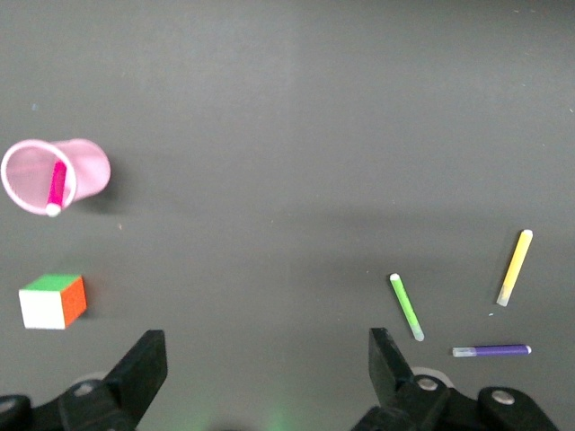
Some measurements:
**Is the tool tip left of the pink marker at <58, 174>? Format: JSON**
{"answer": false}

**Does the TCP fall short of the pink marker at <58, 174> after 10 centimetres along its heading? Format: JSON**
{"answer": true}

